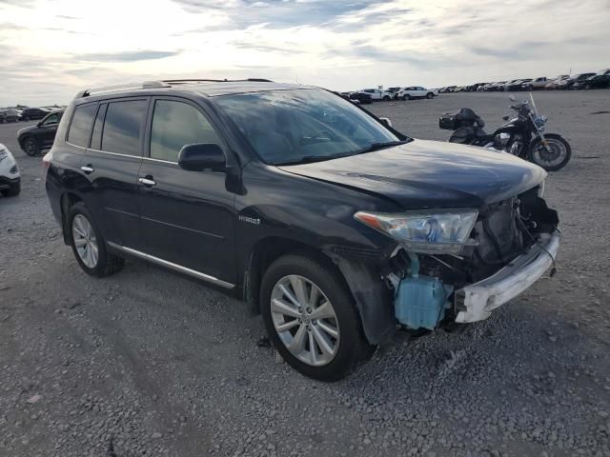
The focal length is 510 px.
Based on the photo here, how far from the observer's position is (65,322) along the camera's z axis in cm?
441

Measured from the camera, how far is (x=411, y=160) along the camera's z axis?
359 centimetres

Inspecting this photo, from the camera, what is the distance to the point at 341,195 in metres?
2.95

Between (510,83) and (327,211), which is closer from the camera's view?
(327,211)

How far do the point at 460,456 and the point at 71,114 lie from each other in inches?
195

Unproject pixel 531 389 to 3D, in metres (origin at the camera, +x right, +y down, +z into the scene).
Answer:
(1.38, 0.98, 3.09)

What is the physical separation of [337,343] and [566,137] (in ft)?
44.2

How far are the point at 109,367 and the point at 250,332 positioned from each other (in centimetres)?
106

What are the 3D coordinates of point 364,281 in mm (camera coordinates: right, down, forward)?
(343, 304, 2918)

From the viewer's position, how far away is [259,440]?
2824mm

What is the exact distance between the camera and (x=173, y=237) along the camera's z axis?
404 cm

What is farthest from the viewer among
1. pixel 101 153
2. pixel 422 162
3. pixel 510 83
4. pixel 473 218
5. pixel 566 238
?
pixel 510 83

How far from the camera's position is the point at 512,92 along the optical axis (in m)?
57.8

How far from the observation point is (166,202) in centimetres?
398

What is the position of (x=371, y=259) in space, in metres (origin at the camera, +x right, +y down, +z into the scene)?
(0.37, 0.17, 2.81)

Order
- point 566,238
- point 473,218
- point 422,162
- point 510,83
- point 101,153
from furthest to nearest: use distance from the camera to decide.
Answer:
point 510,83 > point 566,238 > point 101,153 > point 422,162 > point 473,218

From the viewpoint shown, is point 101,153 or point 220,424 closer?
point 220,424

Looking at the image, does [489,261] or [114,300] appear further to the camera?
[114,300]

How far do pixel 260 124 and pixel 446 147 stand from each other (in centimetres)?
155

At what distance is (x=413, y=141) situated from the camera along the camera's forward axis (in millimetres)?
4543

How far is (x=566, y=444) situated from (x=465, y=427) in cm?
50

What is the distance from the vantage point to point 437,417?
9.57 feet

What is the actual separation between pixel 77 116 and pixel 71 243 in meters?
1.37
